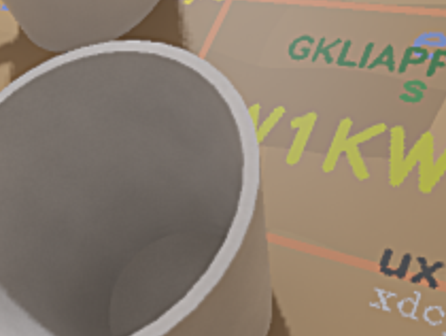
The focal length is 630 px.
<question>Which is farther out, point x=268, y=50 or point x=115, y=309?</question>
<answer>Point x=268, y=50.</answer>
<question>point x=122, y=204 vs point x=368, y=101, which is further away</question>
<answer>Point x=368, y=101.</answer>
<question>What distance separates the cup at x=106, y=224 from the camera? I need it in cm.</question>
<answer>19.3 cm.</answer>
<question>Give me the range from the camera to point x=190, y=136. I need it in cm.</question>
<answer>16.5 cm.</answer>
